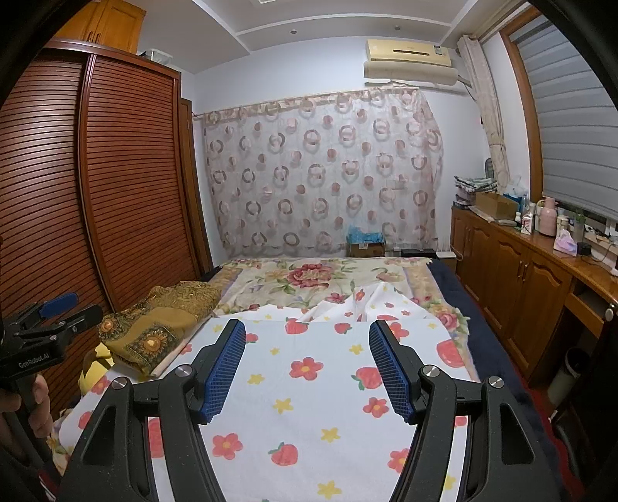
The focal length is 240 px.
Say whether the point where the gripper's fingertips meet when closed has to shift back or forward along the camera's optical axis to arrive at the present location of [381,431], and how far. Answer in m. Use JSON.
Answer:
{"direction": "forward", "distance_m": 0.102}

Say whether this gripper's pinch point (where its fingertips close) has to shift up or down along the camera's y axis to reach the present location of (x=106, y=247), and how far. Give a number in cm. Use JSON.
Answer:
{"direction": "up", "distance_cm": 9.4}

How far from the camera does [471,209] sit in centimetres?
160.6

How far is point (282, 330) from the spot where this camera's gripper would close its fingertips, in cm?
34.1

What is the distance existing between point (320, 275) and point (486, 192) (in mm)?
1503

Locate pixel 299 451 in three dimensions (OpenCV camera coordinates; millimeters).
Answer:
(-13, 219, 215)

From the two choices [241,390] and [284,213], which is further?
[284,213]

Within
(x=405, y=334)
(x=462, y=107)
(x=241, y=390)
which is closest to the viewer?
(x=241, y=390)

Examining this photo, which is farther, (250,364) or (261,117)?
(261,117)

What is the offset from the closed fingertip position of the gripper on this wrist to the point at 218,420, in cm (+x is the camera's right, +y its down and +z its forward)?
(-12.6, 17.6, 12.6)

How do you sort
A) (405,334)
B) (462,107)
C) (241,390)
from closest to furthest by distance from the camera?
(241,390) < (405,334) < (462,107)

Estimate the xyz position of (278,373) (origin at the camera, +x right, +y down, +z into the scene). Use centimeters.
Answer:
(-5.1, 17.4, 34.5)

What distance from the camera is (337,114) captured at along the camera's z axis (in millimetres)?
1824

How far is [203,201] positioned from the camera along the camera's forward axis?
7.172ft

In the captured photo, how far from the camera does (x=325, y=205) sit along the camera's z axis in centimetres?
214.4

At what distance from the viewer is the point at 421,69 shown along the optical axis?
54.64 inches

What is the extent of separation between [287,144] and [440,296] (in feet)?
5.754

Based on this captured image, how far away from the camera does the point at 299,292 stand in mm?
1191

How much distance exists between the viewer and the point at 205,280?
135.2cm

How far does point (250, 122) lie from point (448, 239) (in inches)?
84.62

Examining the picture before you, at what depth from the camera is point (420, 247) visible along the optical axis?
2.091 meters

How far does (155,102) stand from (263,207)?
1.435 metres

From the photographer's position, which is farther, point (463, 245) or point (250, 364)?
point (463, 245)

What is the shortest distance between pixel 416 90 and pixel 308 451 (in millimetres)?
2396

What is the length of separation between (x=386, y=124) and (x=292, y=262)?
4.696ft

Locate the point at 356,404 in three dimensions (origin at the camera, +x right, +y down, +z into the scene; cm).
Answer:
(6.0, 19.0, 28.0)

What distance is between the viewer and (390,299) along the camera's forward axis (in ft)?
2.756
